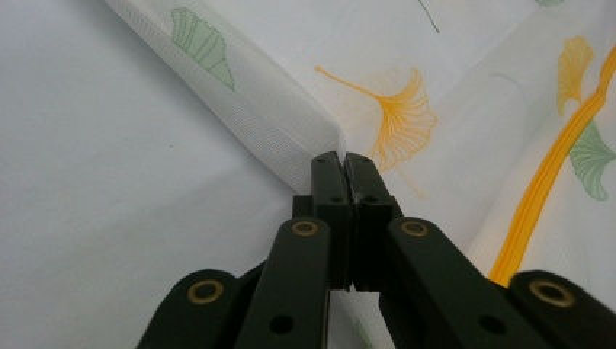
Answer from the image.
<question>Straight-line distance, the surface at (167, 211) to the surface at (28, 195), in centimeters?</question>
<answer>About 4.0 centimeters.</answer>
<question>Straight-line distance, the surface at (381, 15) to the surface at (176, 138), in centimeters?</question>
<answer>About 12.1 centimeters.</answer>
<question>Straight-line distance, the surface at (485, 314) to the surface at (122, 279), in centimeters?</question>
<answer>About 9.9 centimeters.</answer>
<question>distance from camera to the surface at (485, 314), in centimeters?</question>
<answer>About 5.1 centimeters.</answer>
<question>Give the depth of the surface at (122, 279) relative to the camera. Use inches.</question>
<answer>About 3.8 inches.</answer>
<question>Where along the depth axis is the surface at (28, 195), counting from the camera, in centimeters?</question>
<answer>About 9.6 centimeters.</answer>
